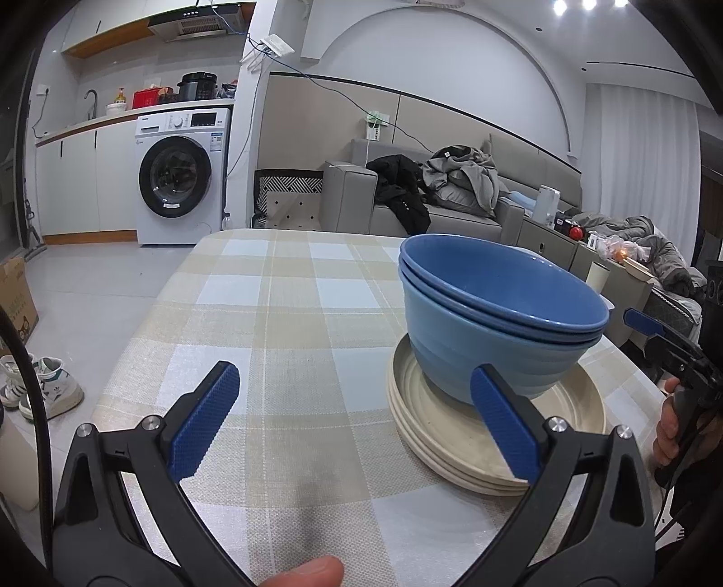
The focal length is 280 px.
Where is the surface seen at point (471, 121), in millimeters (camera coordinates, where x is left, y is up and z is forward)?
(-1316, 1844, 2470)

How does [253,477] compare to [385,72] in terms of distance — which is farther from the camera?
[385,72]

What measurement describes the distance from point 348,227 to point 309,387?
1564mm

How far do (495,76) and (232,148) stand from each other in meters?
2.993

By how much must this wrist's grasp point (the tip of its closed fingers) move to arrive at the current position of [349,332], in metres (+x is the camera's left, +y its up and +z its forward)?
(0.003, -0.017, 0.184)

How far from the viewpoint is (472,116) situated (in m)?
2.450

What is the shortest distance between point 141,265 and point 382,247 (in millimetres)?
1696

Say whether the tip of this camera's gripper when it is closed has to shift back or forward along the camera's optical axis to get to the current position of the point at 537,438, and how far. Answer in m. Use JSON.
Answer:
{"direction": "back", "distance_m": 0.073}

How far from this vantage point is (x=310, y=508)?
13.2 centimetres

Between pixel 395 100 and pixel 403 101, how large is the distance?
0.088m

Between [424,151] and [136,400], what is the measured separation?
2.822 meters

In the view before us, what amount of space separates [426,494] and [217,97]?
2.474m

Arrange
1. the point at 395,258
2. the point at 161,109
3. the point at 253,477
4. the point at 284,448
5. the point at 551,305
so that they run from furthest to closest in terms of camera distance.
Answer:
1. the point at 161,109
2. the point at 395,258
3. the point at 551,305
4. the point at 284,448
5. the point at 253,477

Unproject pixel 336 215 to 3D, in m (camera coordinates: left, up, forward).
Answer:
(0.108, 0.477, 1.787)

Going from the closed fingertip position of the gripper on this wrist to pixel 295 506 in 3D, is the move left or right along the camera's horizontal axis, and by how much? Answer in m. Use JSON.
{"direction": "left", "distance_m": 0.036}

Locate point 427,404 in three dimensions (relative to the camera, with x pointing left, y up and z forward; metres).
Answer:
(-0.064, -0.099, 0.215)

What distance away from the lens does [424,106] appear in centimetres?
234.4

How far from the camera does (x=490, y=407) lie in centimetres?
8.8

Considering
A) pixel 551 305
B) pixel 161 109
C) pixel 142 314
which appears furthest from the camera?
pixel 161 109

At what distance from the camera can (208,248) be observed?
0.471m

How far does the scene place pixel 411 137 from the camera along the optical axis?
2.494 meters

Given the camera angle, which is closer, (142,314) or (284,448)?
(284,448)

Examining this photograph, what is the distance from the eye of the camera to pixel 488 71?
2186mm

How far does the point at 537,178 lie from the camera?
284.2 cm

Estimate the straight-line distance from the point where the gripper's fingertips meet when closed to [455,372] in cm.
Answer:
8.3

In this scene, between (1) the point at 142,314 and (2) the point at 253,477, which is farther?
(1) the point at 142,314

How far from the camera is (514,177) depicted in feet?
9.085
